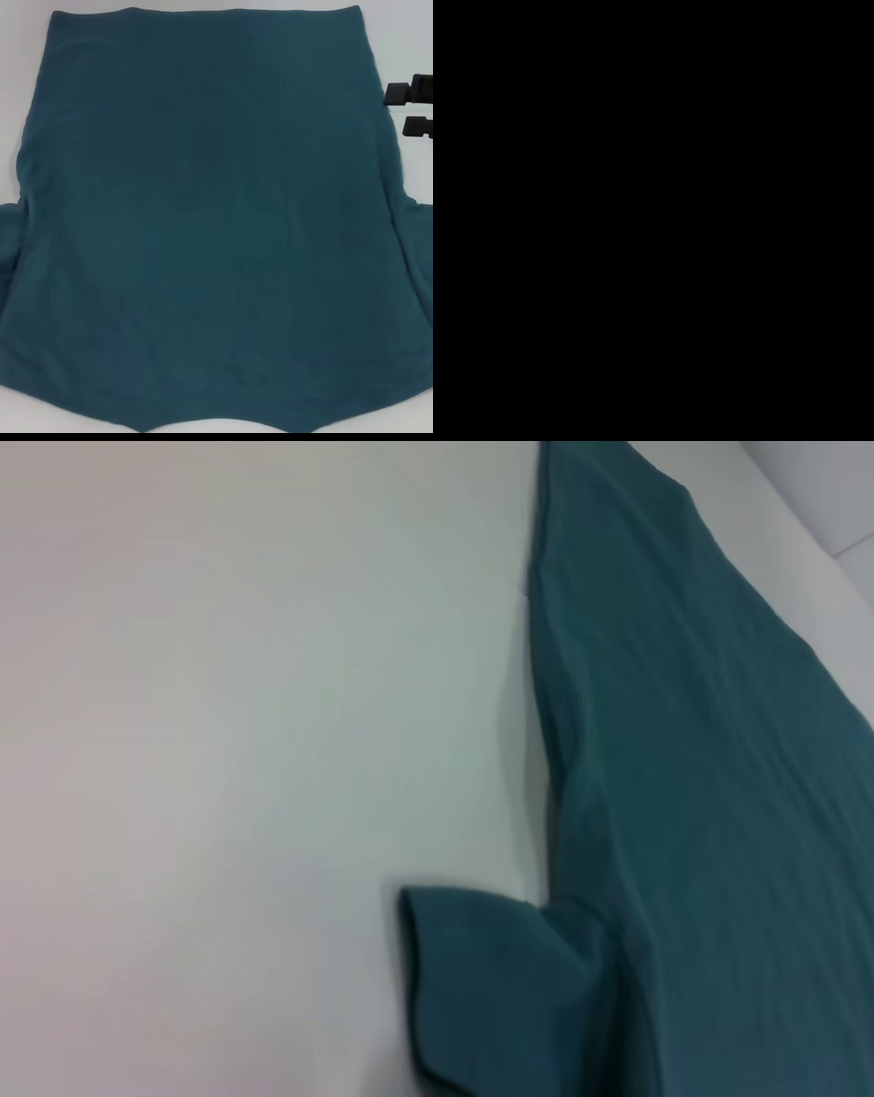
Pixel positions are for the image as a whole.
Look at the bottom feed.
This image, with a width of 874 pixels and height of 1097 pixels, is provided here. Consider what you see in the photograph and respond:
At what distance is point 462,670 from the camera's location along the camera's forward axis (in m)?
0.322

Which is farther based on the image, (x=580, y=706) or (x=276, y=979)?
(x=580, y=706)

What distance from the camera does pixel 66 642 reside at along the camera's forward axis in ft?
0.668

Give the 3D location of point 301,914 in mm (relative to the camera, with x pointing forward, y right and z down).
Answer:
(217, -33, 37)

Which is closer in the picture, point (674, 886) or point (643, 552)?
point (674, 886)

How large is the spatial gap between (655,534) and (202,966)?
451 millimetres

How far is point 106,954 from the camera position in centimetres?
17.8

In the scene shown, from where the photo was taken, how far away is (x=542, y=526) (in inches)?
17.11

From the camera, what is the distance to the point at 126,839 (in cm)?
19.2

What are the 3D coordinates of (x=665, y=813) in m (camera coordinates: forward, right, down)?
(0.389, 0.111, 0.018)

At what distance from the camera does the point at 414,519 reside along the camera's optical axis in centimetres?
34.6

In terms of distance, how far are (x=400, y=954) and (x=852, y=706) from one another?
0.632m

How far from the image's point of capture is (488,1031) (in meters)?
0.247

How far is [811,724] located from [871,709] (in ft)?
0.648

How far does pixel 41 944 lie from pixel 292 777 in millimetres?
84

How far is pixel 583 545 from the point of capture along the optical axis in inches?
18.03

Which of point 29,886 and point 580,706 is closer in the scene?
point 29,886
